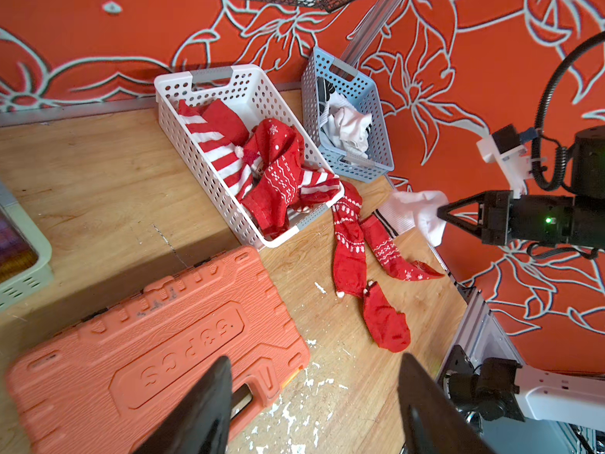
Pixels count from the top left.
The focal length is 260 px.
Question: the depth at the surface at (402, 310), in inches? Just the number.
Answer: 22.6

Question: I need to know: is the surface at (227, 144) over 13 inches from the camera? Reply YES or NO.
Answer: YES

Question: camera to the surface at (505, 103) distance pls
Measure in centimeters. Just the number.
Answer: 55.2

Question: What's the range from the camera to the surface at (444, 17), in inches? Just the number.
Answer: 22.4

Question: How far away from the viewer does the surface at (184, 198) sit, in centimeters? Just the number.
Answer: 42.9

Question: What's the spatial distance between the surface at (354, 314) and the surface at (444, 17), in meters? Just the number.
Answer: 0.653

